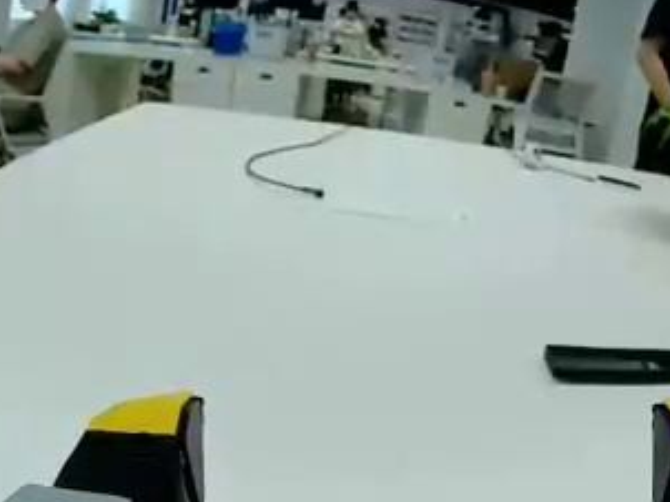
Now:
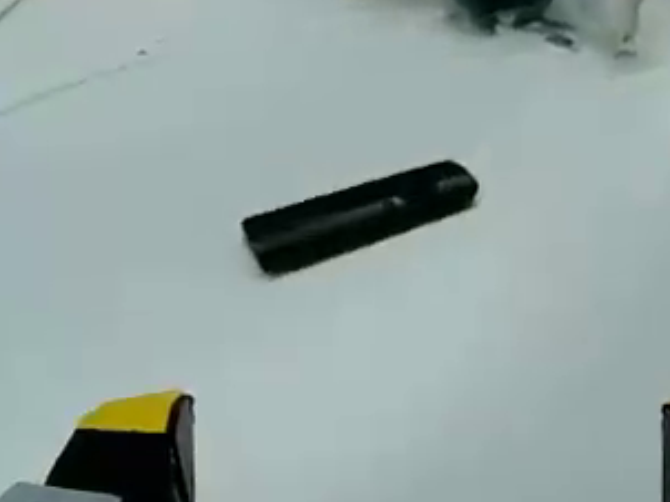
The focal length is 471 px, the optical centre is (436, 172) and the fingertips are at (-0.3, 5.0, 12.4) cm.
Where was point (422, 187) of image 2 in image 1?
[668, 362]
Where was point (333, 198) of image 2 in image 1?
[609, 351]
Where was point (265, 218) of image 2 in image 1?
[561, 349]
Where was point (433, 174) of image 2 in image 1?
out of view
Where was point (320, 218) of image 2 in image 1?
[599, 360]
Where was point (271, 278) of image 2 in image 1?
[559, 390]
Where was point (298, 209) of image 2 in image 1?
[584, 350]
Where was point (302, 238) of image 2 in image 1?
[585, 369]
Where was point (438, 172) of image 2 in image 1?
out of view
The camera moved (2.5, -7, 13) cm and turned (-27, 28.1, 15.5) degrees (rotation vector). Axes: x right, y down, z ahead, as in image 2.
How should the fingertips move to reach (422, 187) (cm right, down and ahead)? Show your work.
Same point in image 1: (668, 362)
Lens distortion: too large to triangulate
Estimated depth ≈ 29.8 cm
Right of the camera = (x - centre x) · depth / focal length = (422 - 436) · 29.8 / 471 = -0.9 cm
Down from the camera = (y - centre y) · depth / focal length = (187 - 172) · 29.8 / 471 = 0.9 cm
Offset = (right, down, depth) - fingertips = (-0.9, 0.9, 29.8) - (-0.3, 5.0, 12.4) = (-0.6, -4.1, 17.4) cm
If I closed now, would that point be between the fingertips? no
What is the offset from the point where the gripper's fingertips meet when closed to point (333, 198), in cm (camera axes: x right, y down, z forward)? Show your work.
Same point in image 1: (609, 351)
Lens distortion: too large to triangulate
Estimated depth ≈ 27.8 cm
Right of the camera = (x - centre x) · depth / focal length = (333 - 436) · 27.8 / 471 = -6.1 cm
Down from the camera = (y - centre y) · depth / focal length = (198 - 172) · 27.8 / 471 = 1.5 cm
Offset = (right, down, depth) - fingertips = (-6.1, 1.5, 27.8) - (-0.3, 5.0, 12.4) = (-5.8, -3.5, 15.4) cm
If I closed now, would that point be between the fingertips? no
